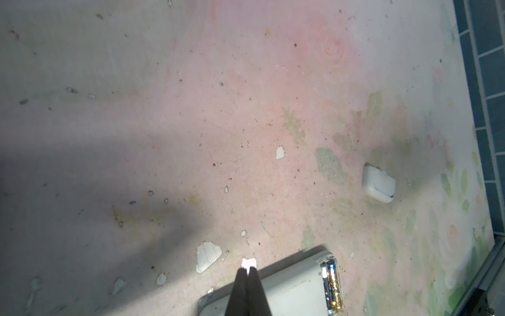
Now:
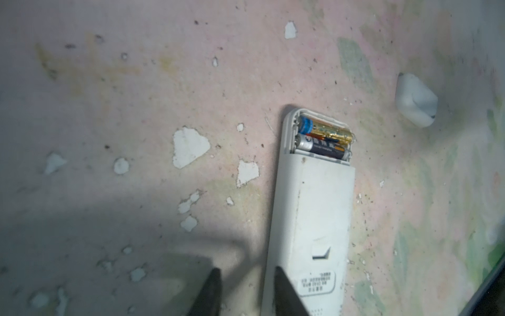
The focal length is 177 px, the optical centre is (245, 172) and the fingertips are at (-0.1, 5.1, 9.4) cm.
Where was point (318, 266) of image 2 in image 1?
out of view
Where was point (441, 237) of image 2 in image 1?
[405, 290]
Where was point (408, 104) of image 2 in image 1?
[371, 190]
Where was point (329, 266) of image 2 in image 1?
out of view
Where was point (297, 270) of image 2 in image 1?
out of view
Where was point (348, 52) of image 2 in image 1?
[323, 157]
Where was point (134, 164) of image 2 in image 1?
[170, 276]
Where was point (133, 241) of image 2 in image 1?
out of view
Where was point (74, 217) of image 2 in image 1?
out of view
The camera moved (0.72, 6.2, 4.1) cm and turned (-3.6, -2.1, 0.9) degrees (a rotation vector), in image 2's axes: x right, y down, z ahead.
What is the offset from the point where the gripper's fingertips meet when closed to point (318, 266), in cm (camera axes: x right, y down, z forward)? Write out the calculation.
Match in image 1: out of view, so can't triangulate
Depth ≈ 10.7 cm
Right of the camera ≈ 4.4 cm
Down from the camera ≈ 5.3 cm
Offset = (right, down, depth) − fingertips = (4.4, 5.3, 10.7) − (-0.1, 5.1, 9.4) = (4.5, 0.2, 1.3) cm
Is that point where the fingertips would close? maybe
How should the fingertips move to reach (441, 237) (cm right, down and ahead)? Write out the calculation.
Match in image 1: (405, 290)
Lens distortion: small, but non-square pixels can throw off triangulation
Depth ≈ 19.7 cm
Right of the camera ≈ 21.9 cm
Down from the camera ≈ 6.7 cm
Offset = (right, down, depth) − fingertips = (21.9, 6.7, 19.7) − (-0.1, 5.1, 9.4) = (22.0, 1.6, 10.3) cm
Is that point where the fingertips would close? no
